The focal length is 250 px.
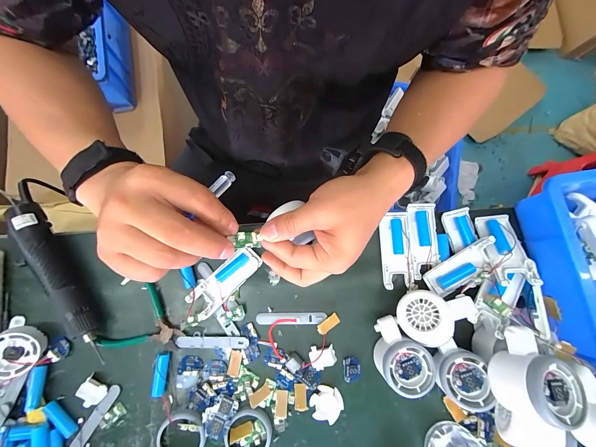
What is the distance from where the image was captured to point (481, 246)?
334mm

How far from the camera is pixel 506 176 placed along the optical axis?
114.6cm

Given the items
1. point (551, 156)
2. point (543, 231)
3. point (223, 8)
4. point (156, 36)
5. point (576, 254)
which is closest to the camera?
point (223, 8)

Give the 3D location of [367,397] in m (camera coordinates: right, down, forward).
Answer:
(0.091, 0.226, 0.331)

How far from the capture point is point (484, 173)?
3.777 ft

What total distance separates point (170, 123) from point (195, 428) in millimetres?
762

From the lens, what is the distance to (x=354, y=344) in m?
0.342

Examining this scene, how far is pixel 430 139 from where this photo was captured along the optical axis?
280mm

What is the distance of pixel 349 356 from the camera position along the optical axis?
339mm

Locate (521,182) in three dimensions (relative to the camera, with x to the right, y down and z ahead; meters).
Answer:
(0.999, -0.184, 1.135)

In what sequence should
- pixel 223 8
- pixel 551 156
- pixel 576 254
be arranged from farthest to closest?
pixel 551 156 > pixel 576 254 > pixel 223 8

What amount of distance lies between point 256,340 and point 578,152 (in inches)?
59.26

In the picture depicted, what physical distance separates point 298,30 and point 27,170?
902 millimetres

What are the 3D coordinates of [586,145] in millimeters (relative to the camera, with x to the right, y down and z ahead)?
(1191, -323, 1051)

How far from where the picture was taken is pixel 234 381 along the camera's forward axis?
12.99 inches

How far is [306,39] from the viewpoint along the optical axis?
226 millimetres

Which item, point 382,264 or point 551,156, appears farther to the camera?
point 551,156

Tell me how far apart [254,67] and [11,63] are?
0.811 ft

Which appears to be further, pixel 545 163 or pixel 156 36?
pixel 545 163

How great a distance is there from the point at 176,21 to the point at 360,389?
0.450 meters

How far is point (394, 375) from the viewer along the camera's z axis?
29.1 centimetres

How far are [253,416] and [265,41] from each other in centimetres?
41.0

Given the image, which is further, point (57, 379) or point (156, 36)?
point (57, 379)
